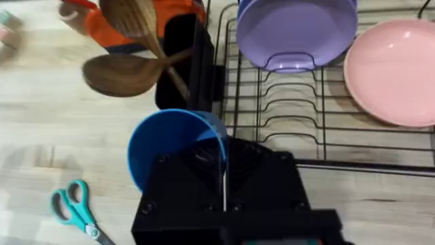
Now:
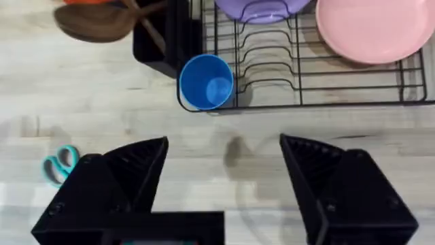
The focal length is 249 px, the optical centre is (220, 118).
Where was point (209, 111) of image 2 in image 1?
hidden
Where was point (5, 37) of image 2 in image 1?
[33, 66]
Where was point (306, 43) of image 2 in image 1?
[332, 96]
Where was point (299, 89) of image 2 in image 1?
[323, 144]
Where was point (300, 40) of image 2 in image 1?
[326, 93]
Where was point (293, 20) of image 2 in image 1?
[319, 72]
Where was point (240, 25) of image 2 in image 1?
[264, 73]
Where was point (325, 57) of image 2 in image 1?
[351, 113]
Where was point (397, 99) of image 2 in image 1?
[432, 164]
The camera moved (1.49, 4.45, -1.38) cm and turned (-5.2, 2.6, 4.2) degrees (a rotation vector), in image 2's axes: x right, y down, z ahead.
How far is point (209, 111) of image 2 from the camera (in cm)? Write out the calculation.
Match in image 1: hidden, so can't triangulate
Depth by eye ~ 45.9 cm
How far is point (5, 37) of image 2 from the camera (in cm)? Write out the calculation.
Match in image 1: (33, 66)
Lens distortion: small
Corrected for the turn = (33, 66) rotated by (5.2, -2.6, -4.2) degrees = (6, 55)
Disparity in y = 55 - 37 = 18 px
Pixels from centre = 55 - 118 = -63 px
Depth = (focal length * move down - pixels from centre * move ahead) / disparity = (249 * 4.45 - (-63) * (-1.38)) / 18 = (1108.05 - 86.94) / 18 = 1021.11 / 18 = 56.7 cm
